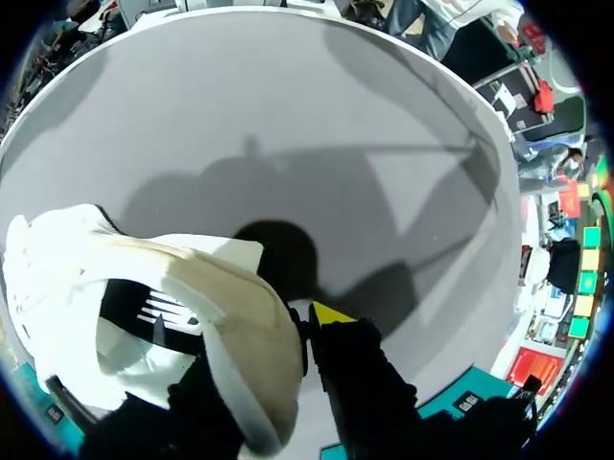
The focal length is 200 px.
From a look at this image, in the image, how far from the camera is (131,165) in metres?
0.119

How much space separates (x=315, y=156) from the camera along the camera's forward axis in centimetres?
15.6

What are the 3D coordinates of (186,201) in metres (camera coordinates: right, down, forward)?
(-0.085, -0.021, 0.132)

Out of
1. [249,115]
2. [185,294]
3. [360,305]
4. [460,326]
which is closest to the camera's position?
[185,294]

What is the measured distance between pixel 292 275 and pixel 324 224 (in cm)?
4.6

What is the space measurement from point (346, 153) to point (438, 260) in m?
0.157

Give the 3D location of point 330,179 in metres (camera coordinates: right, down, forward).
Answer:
(0.024, -0.040, 0.159)

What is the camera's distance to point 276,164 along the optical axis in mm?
149

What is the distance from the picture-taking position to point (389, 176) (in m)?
0.174

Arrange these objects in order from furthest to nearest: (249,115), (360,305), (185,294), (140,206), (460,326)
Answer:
1. (460,326)
2. (360,305)
3. (249,115)
4. (140,206)
5. (185,294)

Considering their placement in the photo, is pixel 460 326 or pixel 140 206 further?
pixel 460 326

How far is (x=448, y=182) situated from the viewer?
0.651 ft

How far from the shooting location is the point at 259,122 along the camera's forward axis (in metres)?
0.146

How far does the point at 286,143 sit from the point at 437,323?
0.880ft

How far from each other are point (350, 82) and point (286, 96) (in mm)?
76

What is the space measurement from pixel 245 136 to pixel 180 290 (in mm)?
123

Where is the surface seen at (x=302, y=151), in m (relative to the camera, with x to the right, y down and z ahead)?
(0.001, -0.062, 0.154)

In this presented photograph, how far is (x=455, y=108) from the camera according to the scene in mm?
219

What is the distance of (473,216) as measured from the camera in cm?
21.4

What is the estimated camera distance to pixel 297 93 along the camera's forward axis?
154 mm

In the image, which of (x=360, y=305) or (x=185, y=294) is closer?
(x=185, y=294)

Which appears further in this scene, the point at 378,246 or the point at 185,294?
the point at 378,246

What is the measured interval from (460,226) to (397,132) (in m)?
0.147
